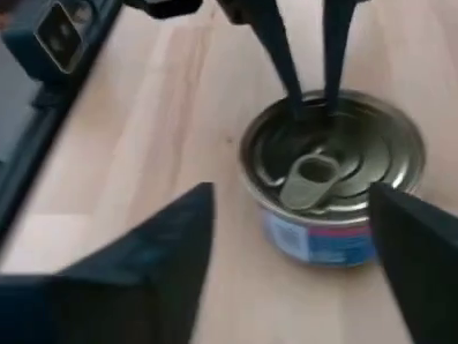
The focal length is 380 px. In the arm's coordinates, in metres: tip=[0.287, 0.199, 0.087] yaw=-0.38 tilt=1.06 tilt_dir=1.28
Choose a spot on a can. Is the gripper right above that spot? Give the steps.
Can: pixel (315, 156)
Where the gripper would land: (308, 308)
Offset right in the picture ≈ 0.011 m
Offset up in the picture ≈ 0.061 m
Picture right, in the arm's axes = (cos(yaw), sin(yaw)) = (cos(-0.38), sin(-0.38)) = (0.929, -0.371)
Picture up, in the arm's axes = (-sin(yaw), cos(yaw)) = (0.371, 0.929)
Move = offset right × picture right + offset up × picture up = 0.011 × (0.929, -0.371) + 0.061 × (0.371, 0.929) = (0.033, 0.053) m
Target = tip + move = (0.287, 0.199) + (0.033, 0.053) = (0.320, 0.252) m
Distance to move = √(0.033² + 0.053²) = 0.062 m
Lined up (within 0.02 m)? 0.062 ≥ 0.02, so no
